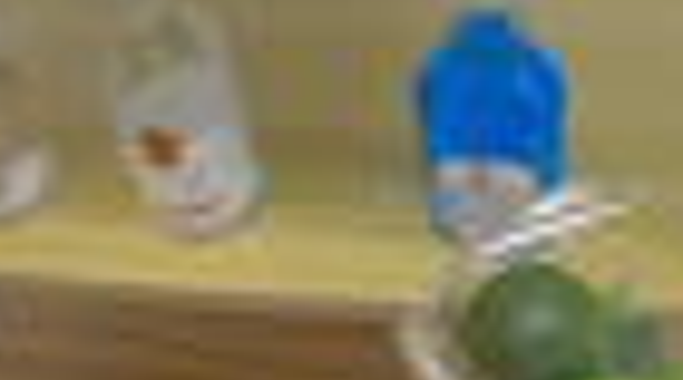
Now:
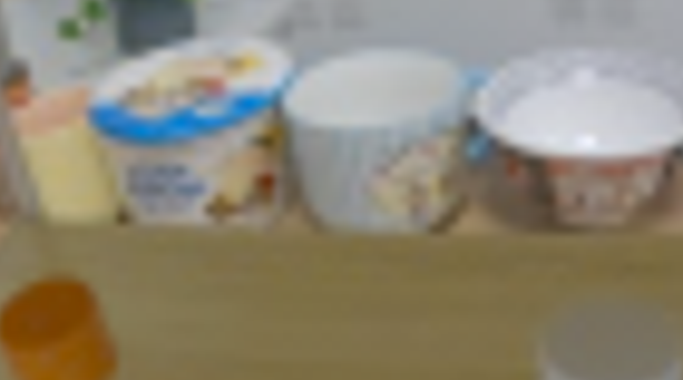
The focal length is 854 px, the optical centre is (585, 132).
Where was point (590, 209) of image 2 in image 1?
out of view
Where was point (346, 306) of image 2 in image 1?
out of view
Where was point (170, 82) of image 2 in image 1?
out of view
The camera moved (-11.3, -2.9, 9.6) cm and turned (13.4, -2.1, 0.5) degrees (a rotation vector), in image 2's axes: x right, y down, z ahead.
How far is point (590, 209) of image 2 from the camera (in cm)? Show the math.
In image 1: out of view, so can't triangulate
Estimated depth ≈ 52.7 cm
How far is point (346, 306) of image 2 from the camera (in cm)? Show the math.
In image 1: out of view, so can't triangulate
Estimated depth ≈ 25.8 cm
